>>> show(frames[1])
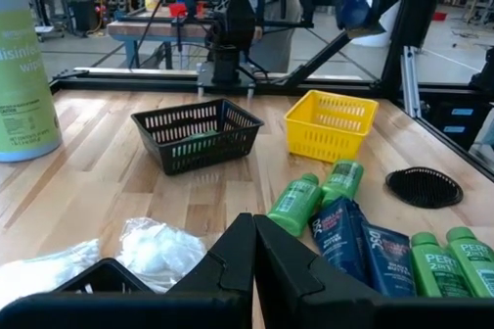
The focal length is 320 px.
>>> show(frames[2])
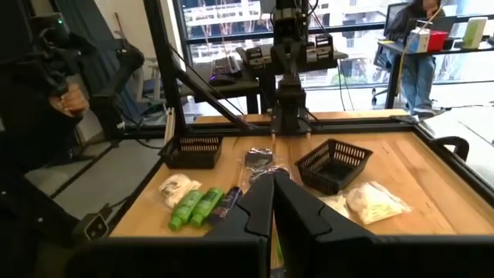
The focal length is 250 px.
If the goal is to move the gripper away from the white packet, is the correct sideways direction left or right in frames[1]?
right

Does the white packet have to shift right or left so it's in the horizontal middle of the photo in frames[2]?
left

